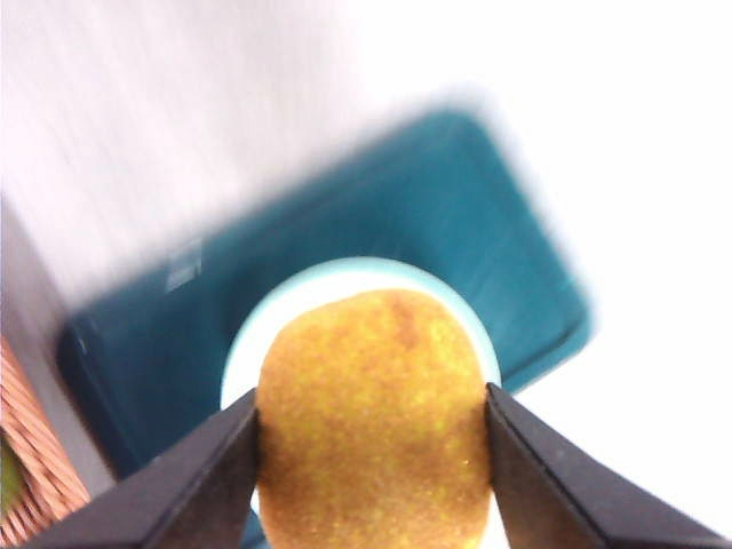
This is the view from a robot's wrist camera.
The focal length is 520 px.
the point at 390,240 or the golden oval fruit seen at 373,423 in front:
The golden oval fruit seen at 373,423.
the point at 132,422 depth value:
27.3 cm.
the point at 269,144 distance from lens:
29.7 cm.
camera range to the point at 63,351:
27.3 cm.
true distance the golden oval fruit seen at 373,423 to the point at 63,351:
23.5 cm.
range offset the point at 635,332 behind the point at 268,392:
19.8 cm.
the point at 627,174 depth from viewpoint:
31.4 cm.
